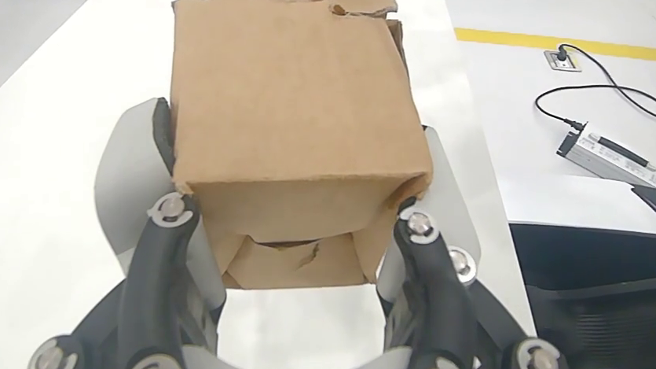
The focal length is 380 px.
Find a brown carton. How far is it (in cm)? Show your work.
Location: (302, 145)
Edge pixels: (175, 134), (421, 126)
Size in pixels = sqrt((421 - 175)^2 + (134 - 126)^2) = 246 px
Physical size ≈ 7.3 cm
Distance from the camera = focal length * physical size / size in pixels = 380 * 7.3 / 246 = 11.3 cm
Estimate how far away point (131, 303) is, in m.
0.07
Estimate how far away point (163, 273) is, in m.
0.08
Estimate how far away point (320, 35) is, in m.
0.13
